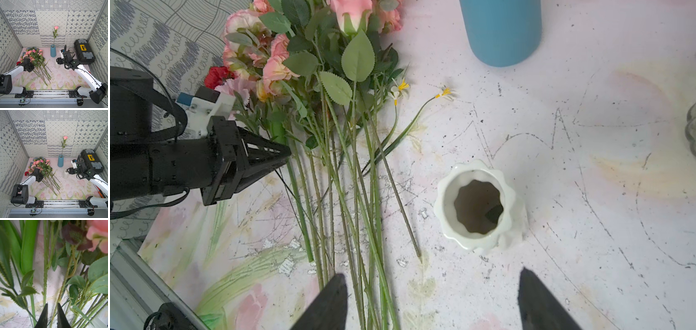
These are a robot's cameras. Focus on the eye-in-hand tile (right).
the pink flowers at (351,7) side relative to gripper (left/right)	Left
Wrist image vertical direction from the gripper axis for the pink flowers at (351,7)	Up
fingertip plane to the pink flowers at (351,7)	35cm
